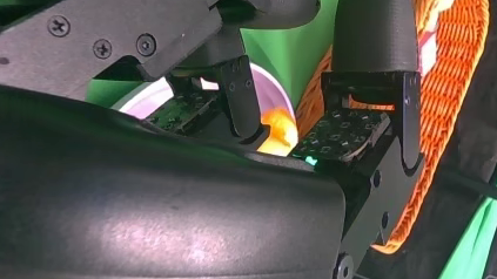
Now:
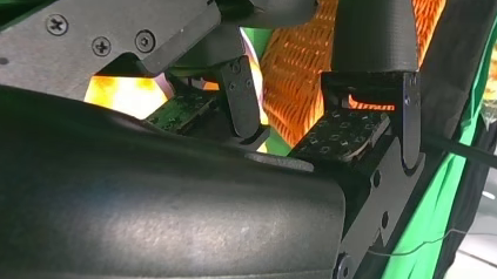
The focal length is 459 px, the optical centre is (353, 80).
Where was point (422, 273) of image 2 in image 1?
out of view
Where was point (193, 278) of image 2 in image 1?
on the gripper
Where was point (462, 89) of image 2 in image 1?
out of view
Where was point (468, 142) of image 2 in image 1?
out of view
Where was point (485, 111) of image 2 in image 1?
out of view
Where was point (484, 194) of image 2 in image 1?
out of view
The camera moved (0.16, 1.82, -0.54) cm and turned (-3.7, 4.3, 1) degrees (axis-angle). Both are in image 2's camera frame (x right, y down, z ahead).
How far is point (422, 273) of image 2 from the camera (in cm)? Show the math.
Same point in image 1: out of view, so can't triangulate
Estimated depth ≈ 94.6 cm
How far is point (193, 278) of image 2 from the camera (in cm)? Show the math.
Same point in image 1: it moves with the camera, so can't triangulate
Estimated depth ≈ 7.0 cm
